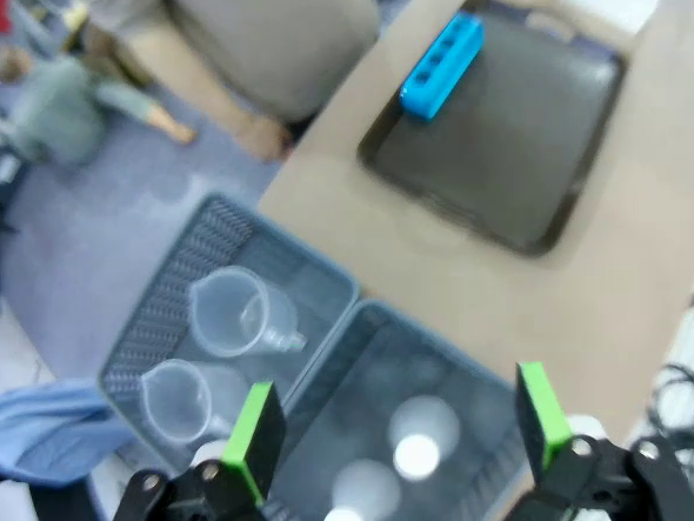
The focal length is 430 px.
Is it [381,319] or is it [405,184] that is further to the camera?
[405,184]

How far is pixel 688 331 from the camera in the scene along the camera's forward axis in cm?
54.3

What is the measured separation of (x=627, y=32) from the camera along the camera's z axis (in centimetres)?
54.9

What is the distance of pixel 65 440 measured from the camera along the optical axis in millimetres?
1102

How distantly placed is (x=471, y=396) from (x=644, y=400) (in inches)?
9.22

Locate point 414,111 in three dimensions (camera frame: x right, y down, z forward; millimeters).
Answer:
(95, -211, 575)

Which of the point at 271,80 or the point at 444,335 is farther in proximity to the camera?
the point at 271,80

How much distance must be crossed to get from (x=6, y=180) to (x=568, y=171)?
302.4 centimetres

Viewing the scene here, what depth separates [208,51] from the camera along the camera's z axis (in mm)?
613

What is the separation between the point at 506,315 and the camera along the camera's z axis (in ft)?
1.640

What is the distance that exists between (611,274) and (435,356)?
254mm

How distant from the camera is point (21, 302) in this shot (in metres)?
1.942

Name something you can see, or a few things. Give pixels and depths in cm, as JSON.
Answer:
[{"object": "blue rack", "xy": [442, 64], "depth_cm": 53.0}]

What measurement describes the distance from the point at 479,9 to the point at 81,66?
1.874 m

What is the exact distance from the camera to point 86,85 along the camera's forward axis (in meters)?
1.674

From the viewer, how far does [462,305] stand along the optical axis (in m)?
0.515

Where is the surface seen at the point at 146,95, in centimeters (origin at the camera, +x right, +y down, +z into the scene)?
(-108.0, -88.3, 200.9)

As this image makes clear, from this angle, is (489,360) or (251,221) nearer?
(489,360)
